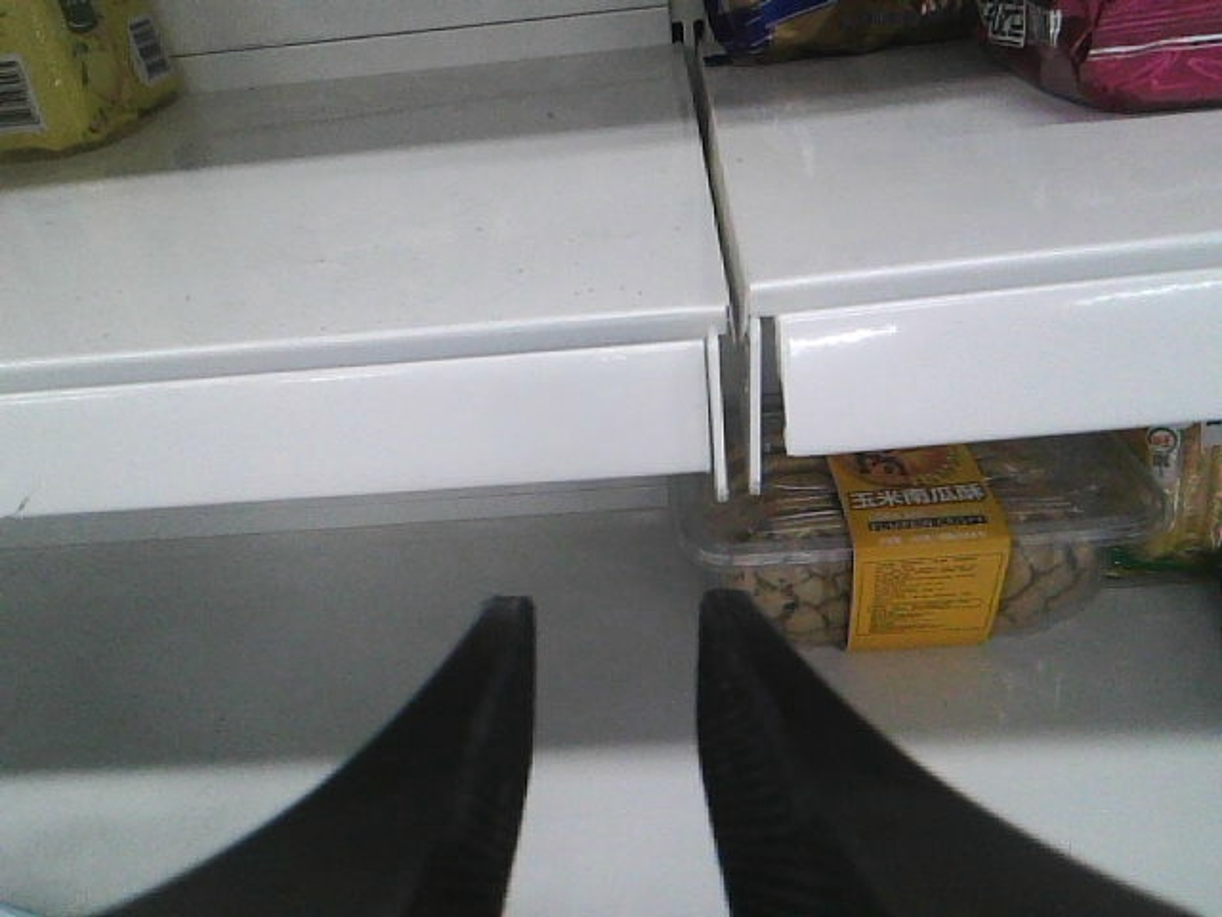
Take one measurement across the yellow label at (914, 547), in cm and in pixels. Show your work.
True span ≈ 7.1 cm
Edges: (855, 553), (1009, 539)
Span in pixels = √((1009 - 855)² + (553 - 539)²) = 155 px
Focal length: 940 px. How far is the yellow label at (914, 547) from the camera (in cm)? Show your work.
Depth = focal length · true span / span in pixels = 940 · 7.1 / 155 = 43.1 cm
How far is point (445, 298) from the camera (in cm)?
22.2
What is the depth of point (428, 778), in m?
0.076
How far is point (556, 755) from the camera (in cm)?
48.1
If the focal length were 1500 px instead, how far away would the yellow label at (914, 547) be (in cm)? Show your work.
Depth = focal length · true span / span in pixels = 1500 · 7.1 / 155 = 68.7 cm
